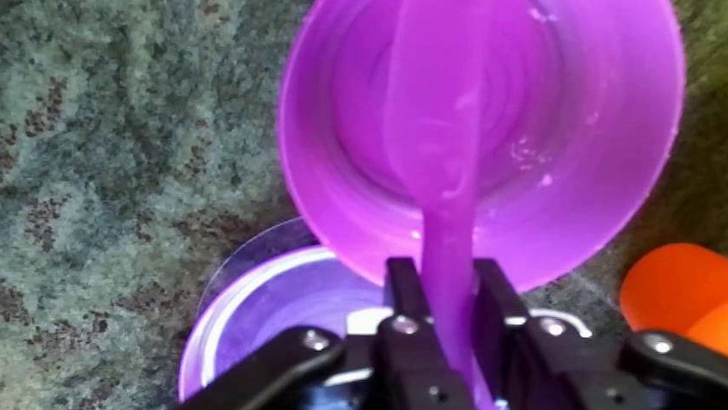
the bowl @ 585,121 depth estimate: 22.6 cm
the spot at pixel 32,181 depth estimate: 31.4 cm
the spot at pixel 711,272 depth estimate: 31.1 cm
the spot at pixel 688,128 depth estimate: 33.7 cm
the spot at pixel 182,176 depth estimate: 32.0 cm
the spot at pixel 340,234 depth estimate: 20.9 cm
